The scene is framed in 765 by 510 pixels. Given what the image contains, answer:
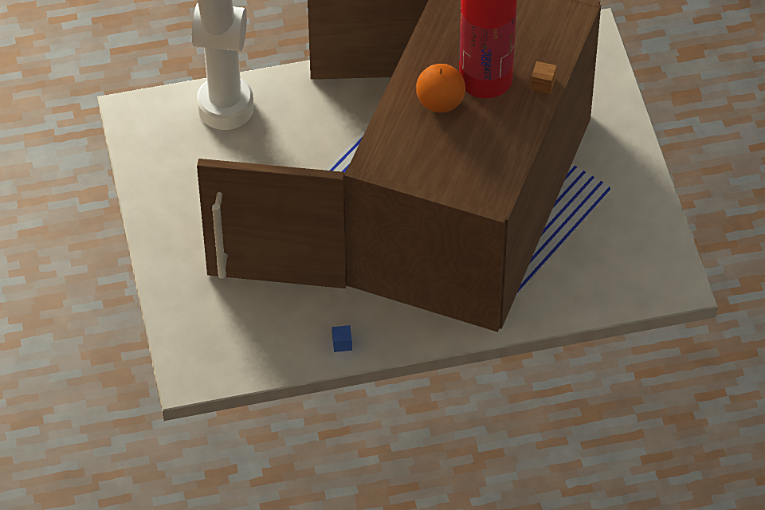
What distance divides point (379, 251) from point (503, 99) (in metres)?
0.28

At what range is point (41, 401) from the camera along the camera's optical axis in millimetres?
4860

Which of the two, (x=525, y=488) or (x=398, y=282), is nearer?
(x=398, y=282)

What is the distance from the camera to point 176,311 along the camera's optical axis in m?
3.97

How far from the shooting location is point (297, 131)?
415.8 cm

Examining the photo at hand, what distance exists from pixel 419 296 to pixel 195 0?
161.6 centimetres

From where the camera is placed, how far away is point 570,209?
4070 mm

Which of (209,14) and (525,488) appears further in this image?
(525,488)

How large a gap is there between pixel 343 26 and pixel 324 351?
1.692 ft

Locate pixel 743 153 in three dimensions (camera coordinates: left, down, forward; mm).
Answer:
(-679, -191, 5177)

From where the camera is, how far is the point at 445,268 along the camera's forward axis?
12.681 ft

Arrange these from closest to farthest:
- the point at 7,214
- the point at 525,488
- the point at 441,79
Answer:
the point at 441,79 → the point at 525,488 → the point at 7,214

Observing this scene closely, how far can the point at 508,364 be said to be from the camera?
4902 mm

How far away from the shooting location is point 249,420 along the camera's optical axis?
190.37 inches

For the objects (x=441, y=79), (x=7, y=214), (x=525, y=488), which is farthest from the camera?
(x=7, y=214)

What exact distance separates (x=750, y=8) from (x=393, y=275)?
1699 millimetres

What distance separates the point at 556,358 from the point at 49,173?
1021 mm

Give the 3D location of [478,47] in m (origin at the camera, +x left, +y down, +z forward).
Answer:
(-0.131, -0.284, 3.770)

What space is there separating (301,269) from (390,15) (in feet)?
1.38

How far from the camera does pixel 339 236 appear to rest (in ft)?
12.74

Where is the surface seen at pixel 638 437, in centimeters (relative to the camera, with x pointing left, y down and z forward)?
(-44.7, 31.8, 481.3)

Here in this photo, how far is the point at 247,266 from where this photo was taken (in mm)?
3969

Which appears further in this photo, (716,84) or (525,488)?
(716,84)
